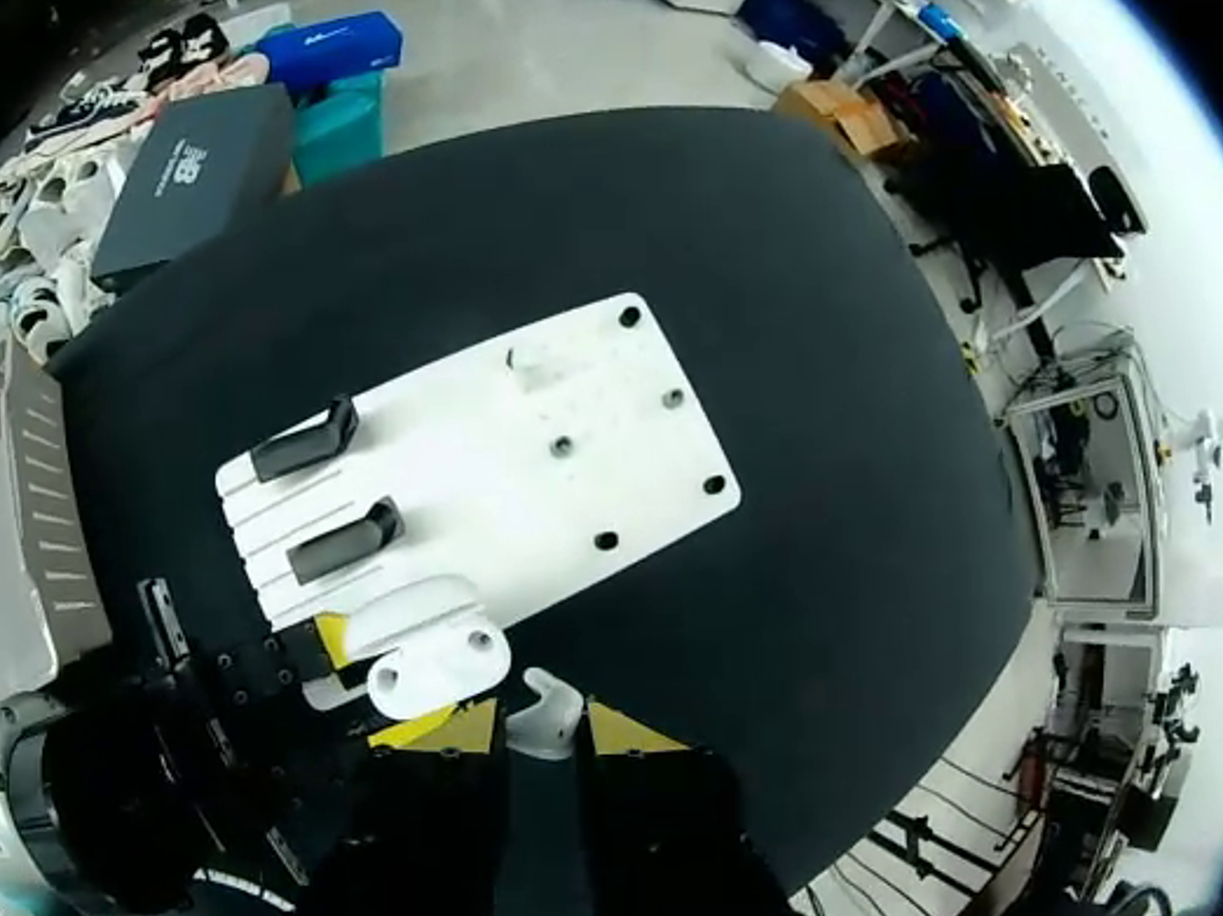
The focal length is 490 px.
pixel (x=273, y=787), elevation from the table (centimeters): 12.7
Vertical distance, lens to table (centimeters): 28.9
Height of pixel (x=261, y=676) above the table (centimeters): 12.5
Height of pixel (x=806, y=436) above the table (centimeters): 0.0
